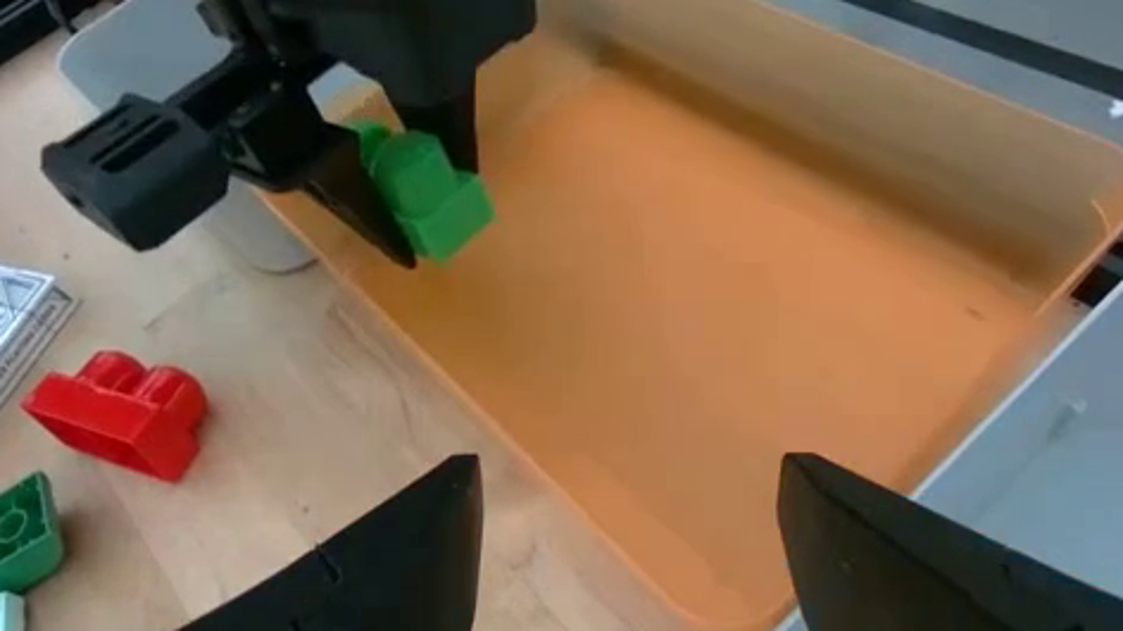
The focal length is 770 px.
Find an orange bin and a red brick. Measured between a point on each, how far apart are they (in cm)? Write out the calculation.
Orange bin: at (791, 277), depth ~ 29.4 cm
Red brick: at (120, 410), depth ~ 29.1 cm
Gap in the image plane ~ 26.2 cm
Depth gap = 29.4 - 29.1 = 0.3 cm
Straight-line distance = sqrt(gap in the image plane**2 + depth gap**2) = sqrt(26.2**2 + 0.3**2) = 26.2 cm
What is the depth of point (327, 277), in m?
0.350
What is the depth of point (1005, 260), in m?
0.270
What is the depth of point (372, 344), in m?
0.324
